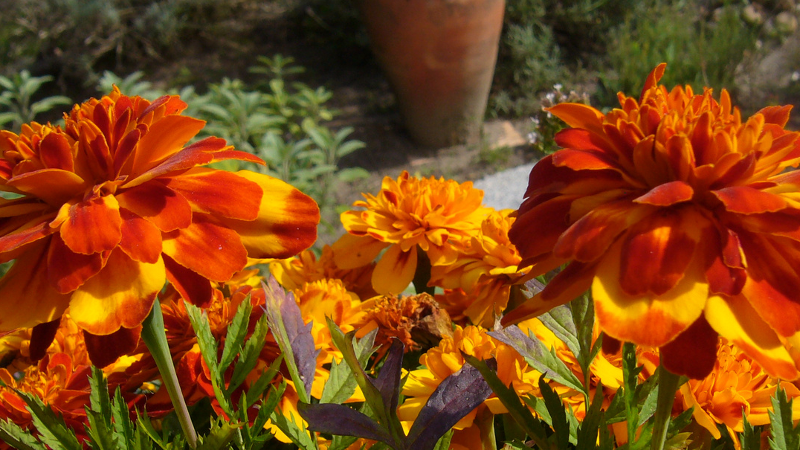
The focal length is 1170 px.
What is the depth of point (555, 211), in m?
0.17
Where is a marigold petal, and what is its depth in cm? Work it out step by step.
Position in the image: (647, 307)
Opposite edges: (595, 301), (702, 306)
Size in pixels = √((702 − 595)² + (306 − 301)²) = 107 px
True size ≈ 1.4 cm
Depth = focal length × true size / size in pixels = 1170 × 1.4 / 107 = 15.3 cm
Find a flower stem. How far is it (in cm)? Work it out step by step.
Position in the image: (167, 368)
Opposite edges: (152, 302), (193, 448)
Size in pixels = √((193 − 152)² + (448 − 302)²) = 152 px
True size ≈ 2.3 cm
Depth = focal length × true size / size in pixels = 1170 × 2.3 / 152 = 17.7 cm
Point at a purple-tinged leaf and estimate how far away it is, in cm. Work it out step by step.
Position in the image: (291, 336)
Opposite edges: (272, 278), (308, 400)
Size in pixels = √((308 − 272)² + (400 − 278)²) = 127 px
True size ≈ 2.1 cm
Depth = focal length × true size / size in pixels = 1170 × 2.1 / 127 = 19.3 cm
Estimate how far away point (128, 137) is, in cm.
17.8
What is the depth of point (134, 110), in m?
0.19
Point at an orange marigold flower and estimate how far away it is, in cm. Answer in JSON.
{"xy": [117, 221], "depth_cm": 17.0}
